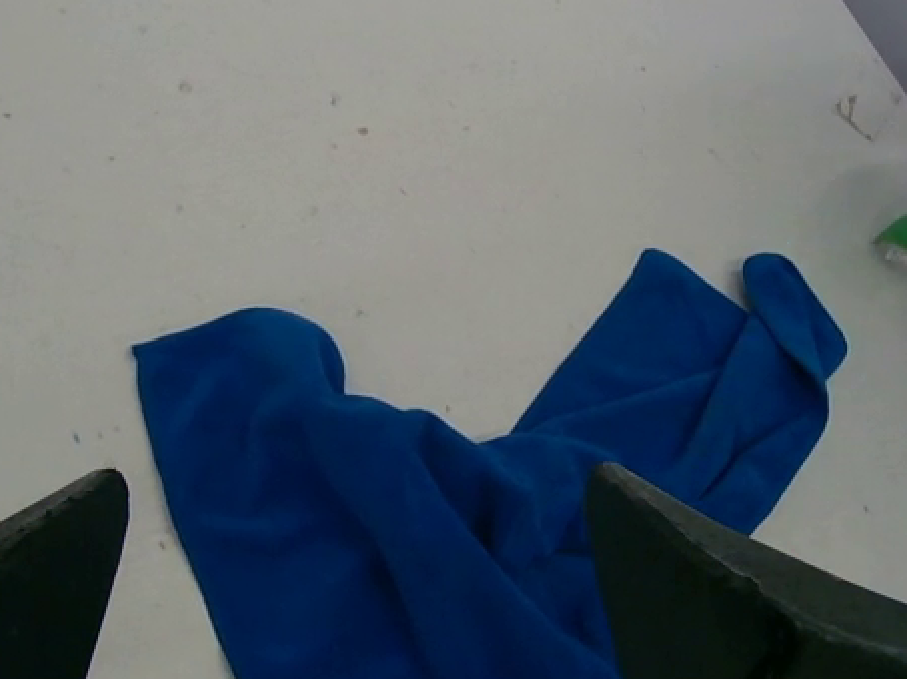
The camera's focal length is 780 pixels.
Q: lateral offset of the blue cloth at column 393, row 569 from the end effector's fingertips. Measure in cm.
Right: 0.6 cm.
Going 18 cm along the direction the fingers point: short of the blue cloth still?
(A) No
(B) Yes
A
